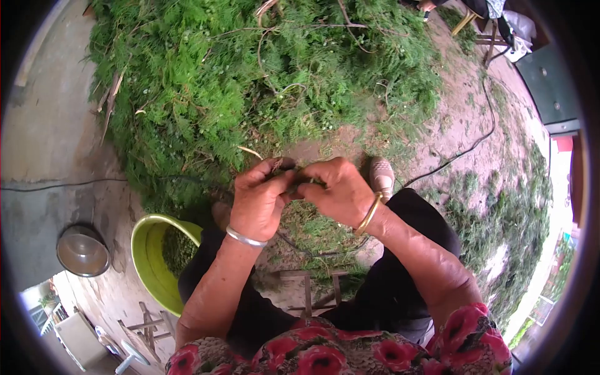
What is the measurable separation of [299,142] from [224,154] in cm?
26.9

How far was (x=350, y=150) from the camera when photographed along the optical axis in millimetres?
669

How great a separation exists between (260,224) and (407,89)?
75.2 cm

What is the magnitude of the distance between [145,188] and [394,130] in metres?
1.097

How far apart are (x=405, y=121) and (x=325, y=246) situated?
584 mm

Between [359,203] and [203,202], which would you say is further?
[203,202]

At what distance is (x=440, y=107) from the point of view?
62.8cm

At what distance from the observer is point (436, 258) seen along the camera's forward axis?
181 mm

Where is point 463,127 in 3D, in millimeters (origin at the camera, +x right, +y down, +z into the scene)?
(809, -249, 610)

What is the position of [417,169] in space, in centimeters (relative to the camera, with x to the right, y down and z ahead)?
(50.0, -4.1, 64.7)

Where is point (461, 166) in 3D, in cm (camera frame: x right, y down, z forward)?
(77.4, -6.3, 61.7)

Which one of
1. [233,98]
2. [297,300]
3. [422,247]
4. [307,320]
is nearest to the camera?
[422,247]

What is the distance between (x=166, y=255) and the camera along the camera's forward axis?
71.0 centimetres

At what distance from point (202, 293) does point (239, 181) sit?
0.169m

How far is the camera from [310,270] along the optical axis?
26.78 inches

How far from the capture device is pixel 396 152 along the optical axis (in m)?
0.652

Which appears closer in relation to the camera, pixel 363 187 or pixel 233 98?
pixel 363 187

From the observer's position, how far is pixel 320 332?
0.217 m

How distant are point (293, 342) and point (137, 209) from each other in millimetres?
961

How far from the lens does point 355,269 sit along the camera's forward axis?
0.644m

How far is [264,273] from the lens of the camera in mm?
706

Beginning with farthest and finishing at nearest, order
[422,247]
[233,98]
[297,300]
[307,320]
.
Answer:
[297,300] → [233,98] → [307,320] → [422,247]
